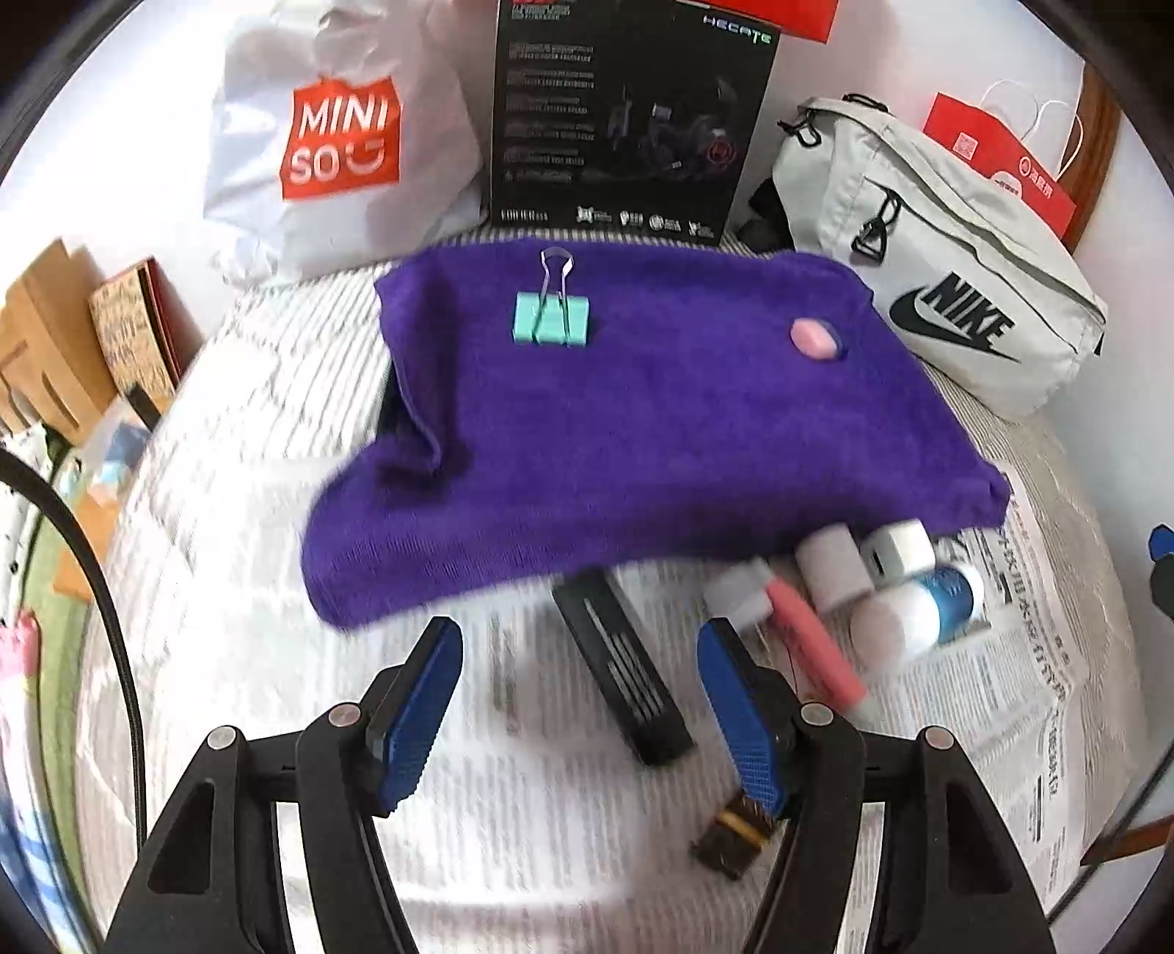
**The black flat bar width in cm? No need to be exact.**
2 centimetres.

**Which is closer to where the photo was taken from, the grey cylinder or the teal binder clip?**
The grey cylinder.

**Which of the black flat bar and the purple cloth is at the greater distance from the camera?**
The purple cloth.

**farther from camera: the white cube or the blue-and-white bottle?**
The white cube.

**When you look at this picture and think about how far things are from the camera, which would you say is nearer, the pink eraser or the pink pen?**
The pink pen.

